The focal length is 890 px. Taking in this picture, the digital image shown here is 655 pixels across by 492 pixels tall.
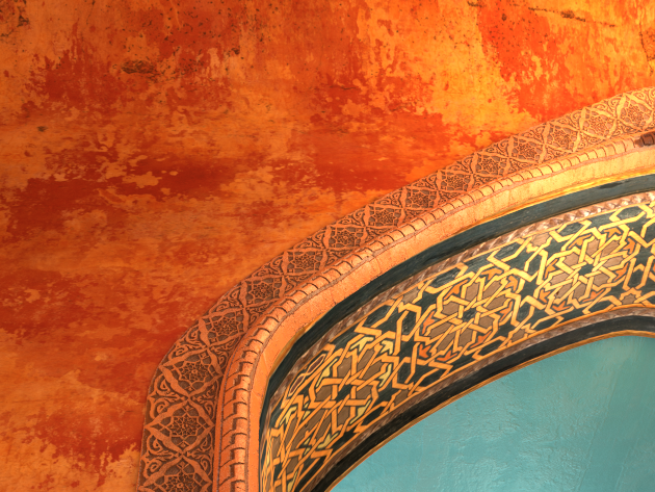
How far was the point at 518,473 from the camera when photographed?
5465 millimetres

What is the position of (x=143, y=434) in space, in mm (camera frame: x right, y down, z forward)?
(-494, 532, 2673)

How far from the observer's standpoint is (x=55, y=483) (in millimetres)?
2560

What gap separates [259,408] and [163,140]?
1384 mm

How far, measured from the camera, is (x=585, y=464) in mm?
5452

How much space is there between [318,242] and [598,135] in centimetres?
135

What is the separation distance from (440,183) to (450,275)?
0.37m

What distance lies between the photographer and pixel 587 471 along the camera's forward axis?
217 inches

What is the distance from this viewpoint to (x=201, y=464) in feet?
8.42

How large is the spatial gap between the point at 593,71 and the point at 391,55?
903mm

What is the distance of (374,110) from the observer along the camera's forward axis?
3.89 metres

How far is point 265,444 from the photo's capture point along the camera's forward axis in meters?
2.96

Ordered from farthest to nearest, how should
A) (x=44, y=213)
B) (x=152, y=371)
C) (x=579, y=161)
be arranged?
(x=579, y=161), (x=44, y=213), (x=152, y=371)

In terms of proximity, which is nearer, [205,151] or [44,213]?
[44,213]

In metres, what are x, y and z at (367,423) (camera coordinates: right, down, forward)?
(0.16, 0.75, 3.84)

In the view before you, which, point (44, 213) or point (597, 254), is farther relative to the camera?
point (597, 254)

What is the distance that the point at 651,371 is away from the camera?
4.90m

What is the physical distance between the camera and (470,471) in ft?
17.8

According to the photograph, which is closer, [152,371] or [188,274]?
[152,371]

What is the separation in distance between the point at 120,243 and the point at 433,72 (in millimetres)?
1482

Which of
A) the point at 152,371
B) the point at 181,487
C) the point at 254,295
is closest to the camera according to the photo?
the point at 181,487

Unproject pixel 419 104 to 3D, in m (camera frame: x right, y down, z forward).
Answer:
(0.38, -0.60, 3.91)

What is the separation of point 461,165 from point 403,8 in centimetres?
78
